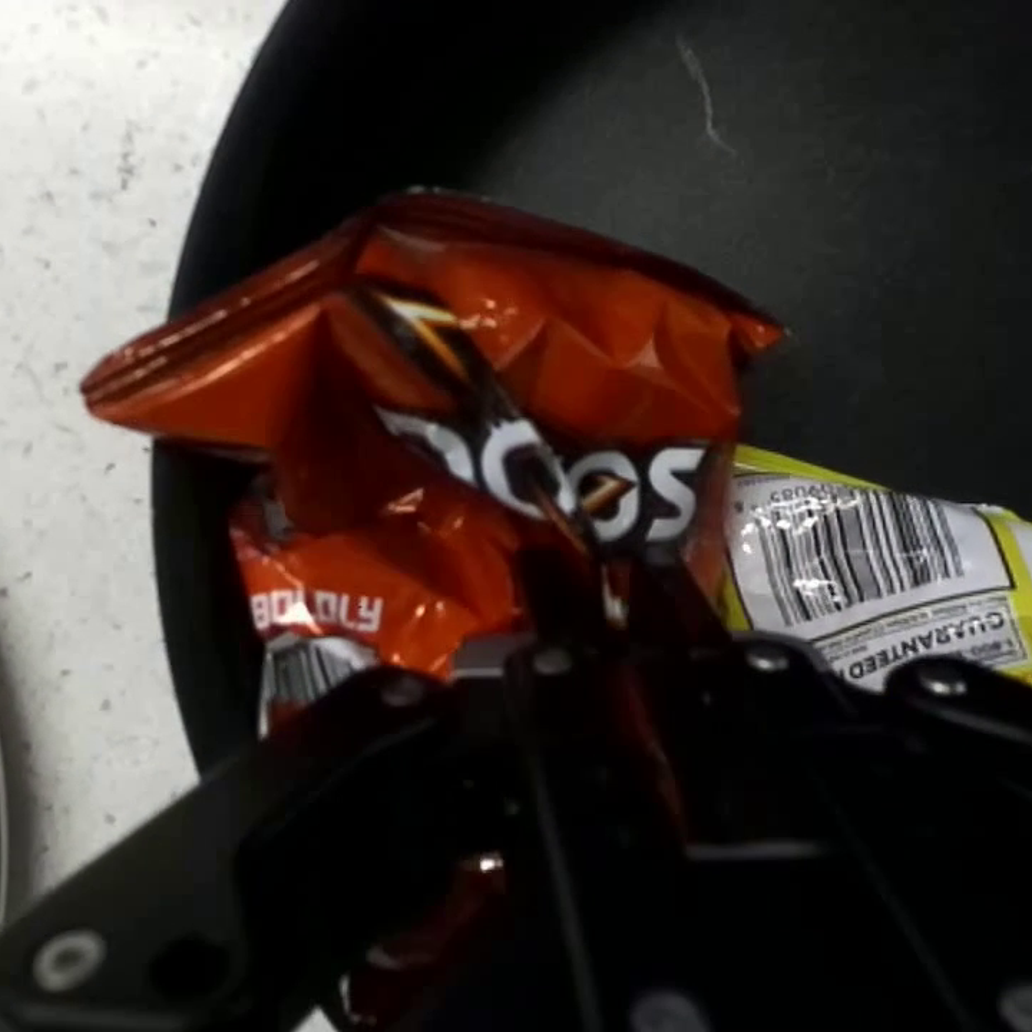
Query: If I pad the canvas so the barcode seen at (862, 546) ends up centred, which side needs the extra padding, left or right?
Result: Right.
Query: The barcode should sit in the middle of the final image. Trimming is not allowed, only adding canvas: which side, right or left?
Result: Right.
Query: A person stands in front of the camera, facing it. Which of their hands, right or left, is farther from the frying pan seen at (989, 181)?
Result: Right.
